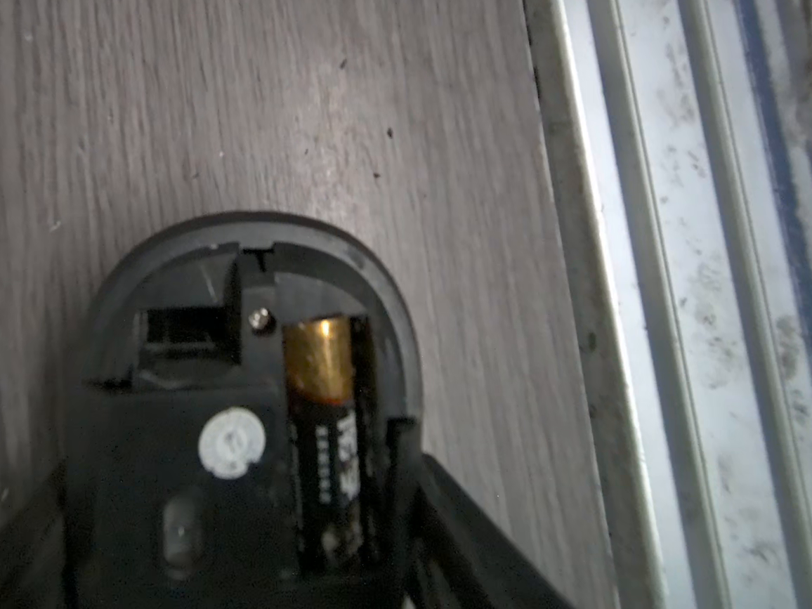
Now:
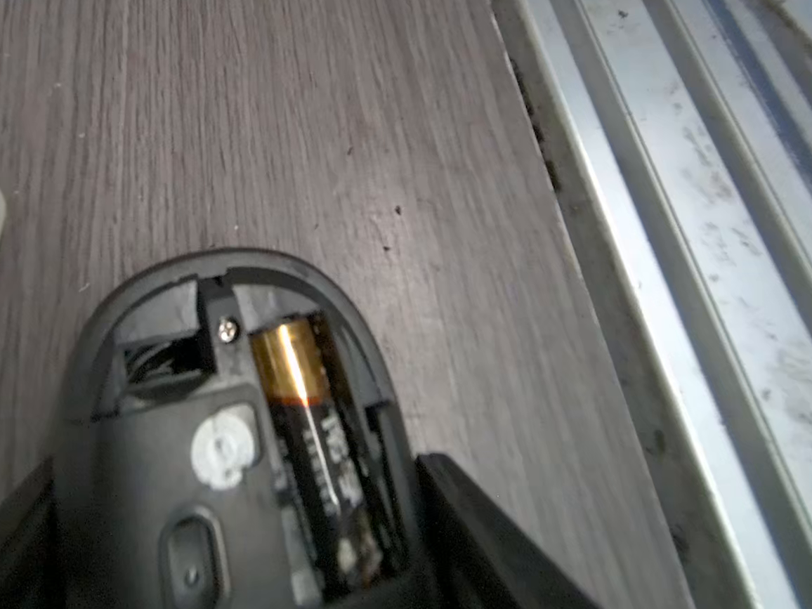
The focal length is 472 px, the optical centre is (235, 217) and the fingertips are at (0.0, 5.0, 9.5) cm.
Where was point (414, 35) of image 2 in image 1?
out of view
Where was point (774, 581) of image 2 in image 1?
[657, 447]
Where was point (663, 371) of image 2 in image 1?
[607, 286]
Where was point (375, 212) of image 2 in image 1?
[367, 135]
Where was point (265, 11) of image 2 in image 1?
out of view
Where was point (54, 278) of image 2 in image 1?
[19, 217]
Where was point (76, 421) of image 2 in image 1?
[83, 383]
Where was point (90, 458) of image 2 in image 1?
[96, 429]
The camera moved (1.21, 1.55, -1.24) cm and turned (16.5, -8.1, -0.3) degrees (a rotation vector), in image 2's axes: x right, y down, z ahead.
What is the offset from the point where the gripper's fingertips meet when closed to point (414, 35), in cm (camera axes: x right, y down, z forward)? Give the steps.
In image 1: out of view, so can't triangulate
Estimated depth ≈ 14.5 cm
Right of the camera ≈ 5.5 cm
Down from the camera ≈ -5.2 cm
From the fingertips = (right, down, depth) - fingertips = (5.5, -5.2, 14.5) - (0.0, 5.0, 9.5) = (5.5, -10.2, 5.0) cm
Between the fingers? no
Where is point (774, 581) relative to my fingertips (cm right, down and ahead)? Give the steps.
In image 1: (657, 447)
Lens distortion: small
Without the rotation = (657, 447) rotated by (-16.5, 8.1, 0.3) degrees = (930, 724)
Parallax in x = 930 - 774 = 156 px
Pixels from centre = 930 - 235 = 695 px
Depth = (focal length · move right - pixels from centre · move ahead) / parallax = (472 · 1.21 - 695 · (-1.24)) / 156 = (571.12 - (-861.8)) / 156 = 1432.92 / 156 = 9.2 cm
Right of the camera ≈ 10.5 cm
Down from the camera ≈ 6.7 cm
From the fingertips = (right, down, depth) - fingertips = (10.5, 6.7, 9.2) - (0.0, 5.0, 9.5) = (10.5, 1.7, -0.3) cm
Between the fingers? no
